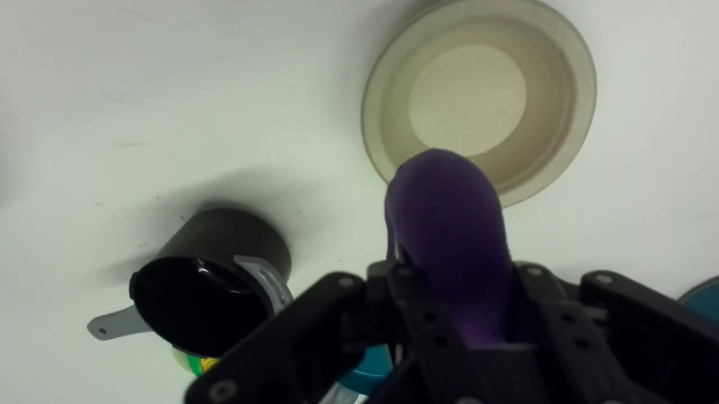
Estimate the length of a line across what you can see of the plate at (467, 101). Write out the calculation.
Physical size ≈ 15.1 cm
Opposite edges: (372, 72), (590, 119)
Apparent size = √((590 - 372)² + (119 - 72)²) = 223 px
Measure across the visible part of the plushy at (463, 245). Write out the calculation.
Physical size ≈ 3.5 cm
Opposite edges: (408, 256), (505, 237)
Apparent size = √((505 - 408)² + (256 - 237)²) = 99 px
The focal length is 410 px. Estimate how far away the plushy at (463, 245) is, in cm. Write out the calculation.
Depth = focal length · physical size / apparent size = 410 · 3.5 / 99 = 14.5 cm
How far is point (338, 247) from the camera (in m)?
0.39
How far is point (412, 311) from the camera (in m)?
0.10
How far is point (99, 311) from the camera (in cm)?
45.4
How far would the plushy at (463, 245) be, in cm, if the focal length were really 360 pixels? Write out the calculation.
Depth = focal length · physical size / apparent size = 360 · 3.5 / 99 = 12.7 cm
